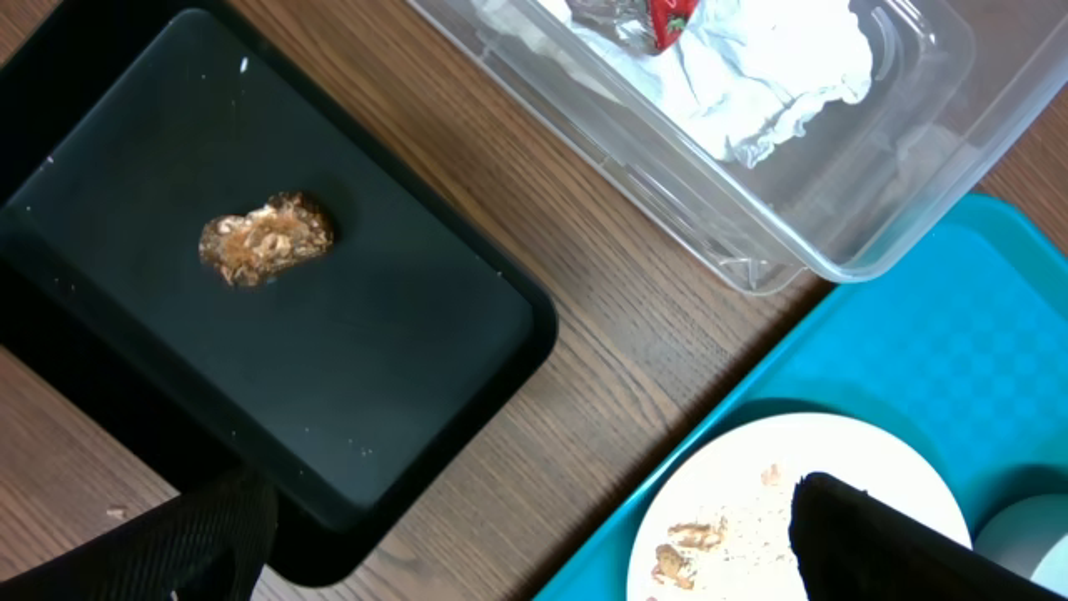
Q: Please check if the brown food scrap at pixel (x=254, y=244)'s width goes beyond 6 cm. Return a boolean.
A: False
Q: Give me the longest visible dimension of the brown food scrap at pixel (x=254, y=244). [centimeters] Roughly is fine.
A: 6 cm.
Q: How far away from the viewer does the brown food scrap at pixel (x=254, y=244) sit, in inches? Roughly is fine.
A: 11 in.
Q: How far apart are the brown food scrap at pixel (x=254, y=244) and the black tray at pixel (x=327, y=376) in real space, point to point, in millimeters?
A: 79 mm.
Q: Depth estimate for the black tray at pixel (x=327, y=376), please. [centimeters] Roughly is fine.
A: 30 cm.
